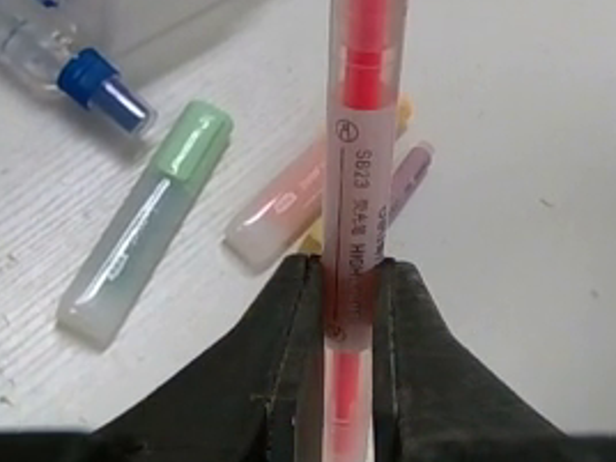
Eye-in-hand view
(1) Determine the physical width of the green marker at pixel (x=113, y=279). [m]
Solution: That'd be about 0.024 metres.
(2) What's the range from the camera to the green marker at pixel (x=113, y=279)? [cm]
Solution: Somewhere near 35.3 centimetres.
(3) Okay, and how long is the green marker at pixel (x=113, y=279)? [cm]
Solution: My estimate is 11.2 centimetres.
